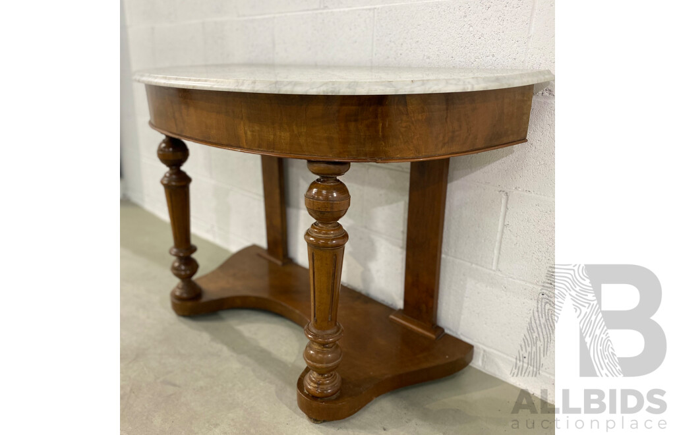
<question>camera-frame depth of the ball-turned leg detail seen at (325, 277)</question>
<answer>145.3 cm</answer>
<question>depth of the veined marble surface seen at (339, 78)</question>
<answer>129.5 cm</answer>
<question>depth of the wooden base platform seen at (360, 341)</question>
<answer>181.0 cm</answer>
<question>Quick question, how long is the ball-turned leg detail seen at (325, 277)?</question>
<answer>55.8 cm</answer>
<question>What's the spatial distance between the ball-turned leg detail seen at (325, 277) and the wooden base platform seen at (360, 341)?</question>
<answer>43.3 cm</answer>
